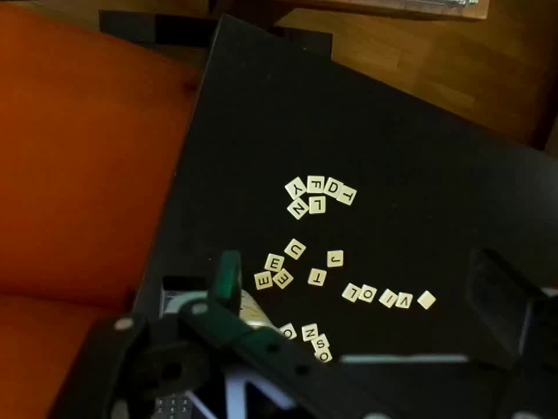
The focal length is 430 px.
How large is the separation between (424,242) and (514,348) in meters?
0.413

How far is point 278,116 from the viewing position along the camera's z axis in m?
0.449

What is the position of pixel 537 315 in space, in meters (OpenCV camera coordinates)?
(0.067, 0.028, 0.112)

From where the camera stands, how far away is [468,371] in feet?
0.304

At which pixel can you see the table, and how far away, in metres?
(401,156), 0.495 metres

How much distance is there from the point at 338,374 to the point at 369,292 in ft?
1.522

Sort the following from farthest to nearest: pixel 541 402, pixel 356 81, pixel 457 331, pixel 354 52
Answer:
pixel 354 52 → pixel 457 331 → pixel 356 81 → pixel 541 402

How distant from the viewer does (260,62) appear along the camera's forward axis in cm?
43.2

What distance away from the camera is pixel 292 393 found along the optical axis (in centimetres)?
7.9

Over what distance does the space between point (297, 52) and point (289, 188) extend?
0.142 metres

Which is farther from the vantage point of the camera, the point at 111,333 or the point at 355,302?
the point at 355,302

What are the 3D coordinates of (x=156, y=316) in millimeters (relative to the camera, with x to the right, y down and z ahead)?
(-136, 119, 471)

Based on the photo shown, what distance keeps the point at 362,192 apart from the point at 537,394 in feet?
1.397

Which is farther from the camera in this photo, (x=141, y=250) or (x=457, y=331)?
(x=141, y=250)

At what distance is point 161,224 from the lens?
0.449 m

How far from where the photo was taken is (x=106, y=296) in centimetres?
89.8

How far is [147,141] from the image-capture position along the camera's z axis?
83.2 cm

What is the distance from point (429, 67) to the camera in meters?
1.447
